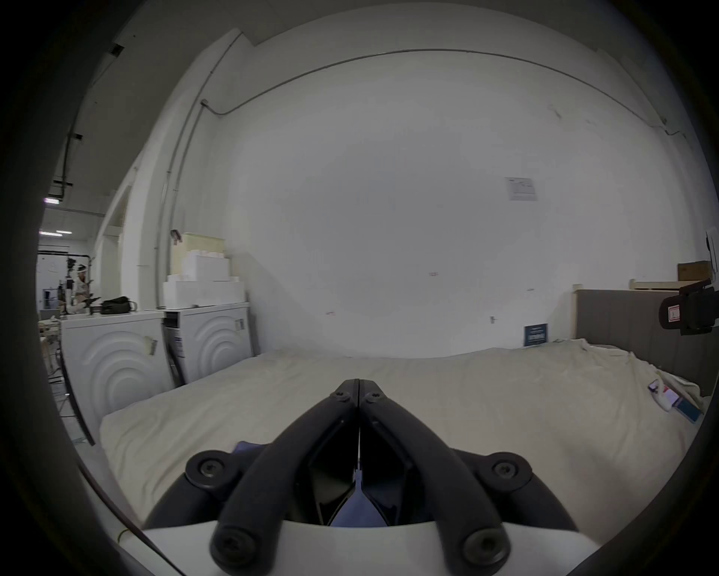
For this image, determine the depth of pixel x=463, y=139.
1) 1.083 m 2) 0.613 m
1) 1.083 m
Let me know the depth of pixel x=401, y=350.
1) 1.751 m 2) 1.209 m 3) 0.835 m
2) 1.209 m
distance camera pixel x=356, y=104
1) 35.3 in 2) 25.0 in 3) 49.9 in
3) 49.9 in
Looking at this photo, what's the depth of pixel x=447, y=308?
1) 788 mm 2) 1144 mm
2) 1144 mm
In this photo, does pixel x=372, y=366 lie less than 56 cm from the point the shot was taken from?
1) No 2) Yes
1) No
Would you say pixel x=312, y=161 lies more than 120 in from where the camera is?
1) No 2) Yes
1) No
